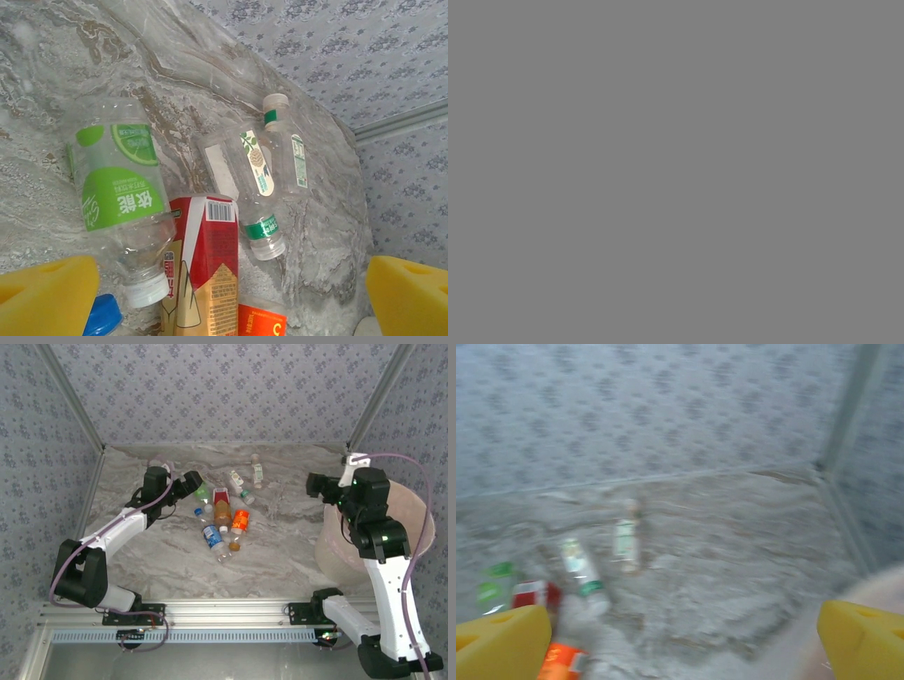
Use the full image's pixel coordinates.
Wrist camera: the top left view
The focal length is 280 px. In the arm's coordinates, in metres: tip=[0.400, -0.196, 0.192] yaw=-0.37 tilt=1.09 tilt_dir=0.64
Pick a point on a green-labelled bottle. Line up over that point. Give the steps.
Green-labelled bottle: at (117, 185)
Where the gripper would land: (67, 277)
Offset right in the picture ≈ 0.003 m
Offset up in the picture ≈ 0.060 m
Picture right, in the arm's axes = (cos(yaw), sin(yaw)) = (cos(-0.37), sin(-0.37)) = (0.932, -0.362)
Picture up, in the arm's axes = (-sin(yaw), cos(yaw)) = (0.362, 0.932)
Move = offset right × picture right + offset up × picture up = 0.003 × (0.932, -0.362) + 0.060 × (0.362, 0.932) = (0.025, 0.055) m
Target = tip + move = (0.400, -0.196) + (0.025, 0.055) = (0.425, -0.141) m
Distance to move = √(0.025² + 0.055²) = 0.060 m
Lined up before the move (within 0.02 m)? 0.060 ≥ 0.02, so no
